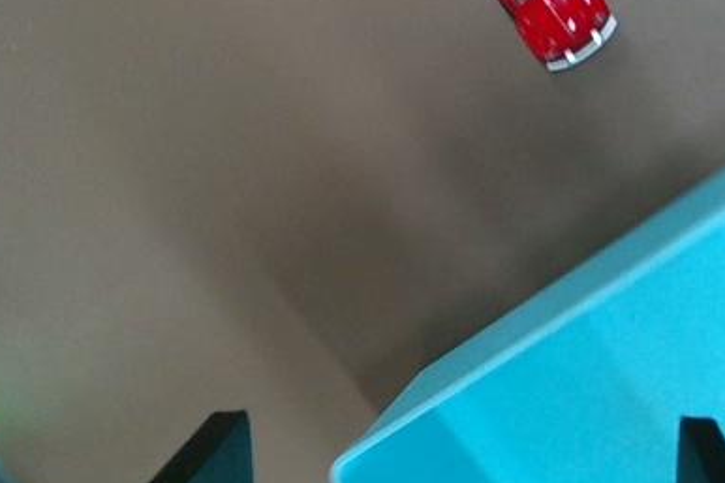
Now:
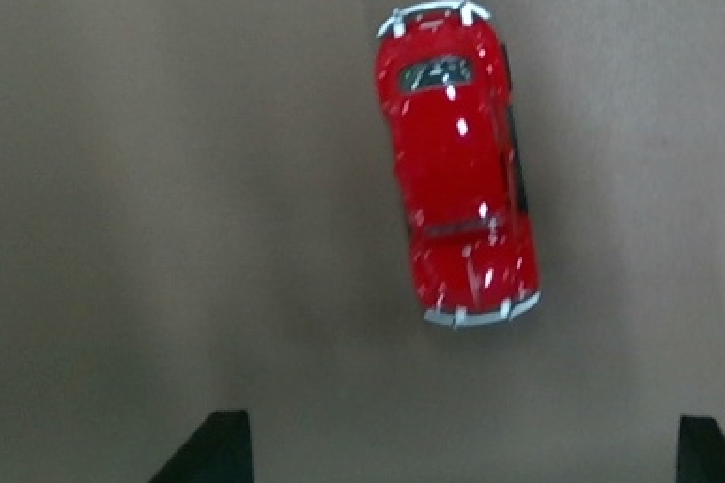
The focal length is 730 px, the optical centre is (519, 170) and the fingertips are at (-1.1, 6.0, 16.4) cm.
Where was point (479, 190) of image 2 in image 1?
out of view
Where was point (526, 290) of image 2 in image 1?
[602, 16]
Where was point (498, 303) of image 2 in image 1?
[589, 34]
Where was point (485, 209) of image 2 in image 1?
out of view
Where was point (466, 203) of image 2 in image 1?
out of view
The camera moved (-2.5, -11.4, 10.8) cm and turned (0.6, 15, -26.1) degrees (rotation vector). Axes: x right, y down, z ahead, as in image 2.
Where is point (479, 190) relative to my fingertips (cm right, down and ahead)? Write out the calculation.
Match in image 1: out of view, so can't triangulate
Depth ~ 24.2 cm
Right of the camera = (x - centre x) * depth / focal length = (479 - 519) * 24.2 / 730 = -1.3 cm
Down from the camera = (y - centre y) * depth / focal length = (190 - 170) * 24.2 / 730 = 0.7 cm
From the fingertips = (right, down, depth) - fingertips = (-1.3, 0.7, 24.2) - (-1.1, 6.0, 16.4) = (-0.2, -5.3, 7.8) cm
Between the fingers? no
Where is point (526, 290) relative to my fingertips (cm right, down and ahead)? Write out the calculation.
Match in image 1: (602, 16)
Lens distortion: small
Corrected for the turn = (602, 16) rotated by (-0.6, -15, 26.1) degrees = (474, 34)
Disparity in y = 34 - 290 = -256 px
Pixels from centre = 34 - 170 = -136 px
Depth = (focal length * move down - pixels from centre * move ahead) / disparity = (730 * (-11.4) - (-136) * 10.8) / (-256) = (-8322 - (-1468.8)) / (-256) = -6853.2 / (-256) = 26.8 cm
Right of the camera = (x - centre x) * depth / focal length = (526 - 519) * 26.8 / 730 = 0.3 cm
Down from the camera = (y - centre y) * depth / focal length = (290 - 170) * 26.8 / 730 = 4.4 cm
From the fingertips = (right, down, depth) - fingertips = (0.3, 4.4, 26.8) - (-1.1, 6.0, 16.4) = (1.4, -1.6, 10.4) cm
Between the fingers? no
